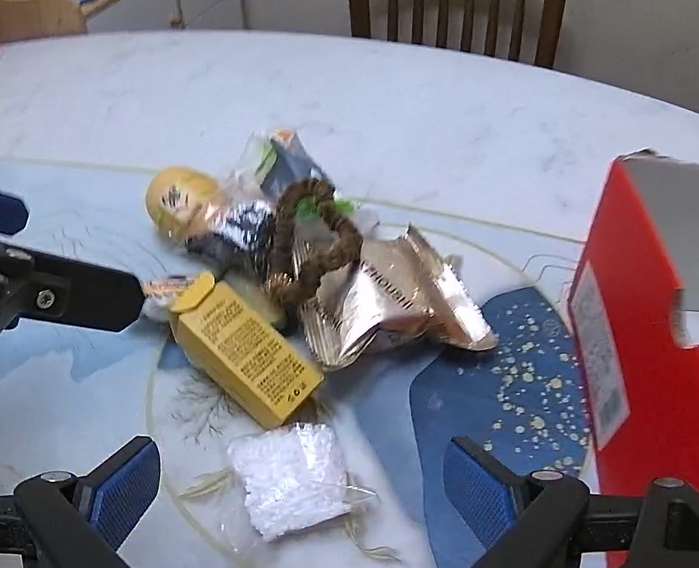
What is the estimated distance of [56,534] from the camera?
6.6 cm

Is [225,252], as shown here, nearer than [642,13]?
Yes

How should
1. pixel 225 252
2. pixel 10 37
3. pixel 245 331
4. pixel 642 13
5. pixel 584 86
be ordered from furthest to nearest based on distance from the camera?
pixel 642 13, pixel 10 37, pixel 584 86, pixel 225 252, pixel 245 331

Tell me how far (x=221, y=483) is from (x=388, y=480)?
0.081 metres

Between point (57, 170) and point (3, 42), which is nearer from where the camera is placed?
point (57, 170)

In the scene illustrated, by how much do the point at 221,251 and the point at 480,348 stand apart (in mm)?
157

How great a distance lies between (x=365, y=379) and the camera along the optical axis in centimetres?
29.9

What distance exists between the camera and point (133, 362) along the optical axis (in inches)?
12.03

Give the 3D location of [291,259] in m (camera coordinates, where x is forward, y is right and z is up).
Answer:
(0.316, -0.033, 0.014)

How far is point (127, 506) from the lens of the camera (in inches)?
3.84

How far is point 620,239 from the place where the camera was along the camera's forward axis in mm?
252

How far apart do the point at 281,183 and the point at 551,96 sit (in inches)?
13.09

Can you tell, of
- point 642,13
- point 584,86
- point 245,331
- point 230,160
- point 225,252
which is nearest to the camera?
point 245,331

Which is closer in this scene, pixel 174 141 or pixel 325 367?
pixel 325 367

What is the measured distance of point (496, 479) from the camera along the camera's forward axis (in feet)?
0.336

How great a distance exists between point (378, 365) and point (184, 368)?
4.28 inches

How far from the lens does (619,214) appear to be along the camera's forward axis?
0.833 ft

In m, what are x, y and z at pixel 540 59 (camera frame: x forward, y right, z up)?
(1.048, 0.401, 0.465)

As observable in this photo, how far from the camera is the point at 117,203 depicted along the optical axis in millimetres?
411

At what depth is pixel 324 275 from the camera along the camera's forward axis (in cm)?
29.8

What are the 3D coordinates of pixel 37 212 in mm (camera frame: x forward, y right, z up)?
(409, -255, 62)

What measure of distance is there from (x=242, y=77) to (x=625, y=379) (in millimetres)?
482

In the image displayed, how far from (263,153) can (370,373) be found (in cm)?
16.8
